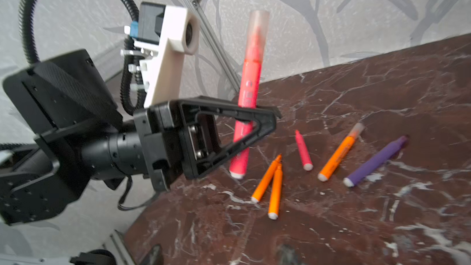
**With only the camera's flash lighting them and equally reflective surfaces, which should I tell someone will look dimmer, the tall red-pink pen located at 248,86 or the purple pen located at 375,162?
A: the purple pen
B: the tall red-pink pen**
A

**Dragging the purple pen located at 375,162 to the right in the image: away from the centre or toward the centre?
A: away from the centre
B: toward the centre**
A

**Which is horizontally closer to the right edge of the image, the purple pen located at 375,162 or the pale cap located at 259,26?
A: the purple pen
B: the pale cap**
A

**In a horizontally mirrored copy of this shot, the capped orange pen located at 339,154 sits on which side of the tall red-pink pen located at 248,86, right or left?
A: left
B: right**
A

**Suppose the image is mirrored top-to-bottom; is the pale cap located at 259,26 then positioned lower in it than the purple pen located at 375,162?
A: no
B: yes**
B

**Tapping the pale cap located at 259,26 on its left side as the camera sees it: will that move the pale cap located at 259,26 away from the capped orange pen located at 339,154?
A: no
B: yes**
A

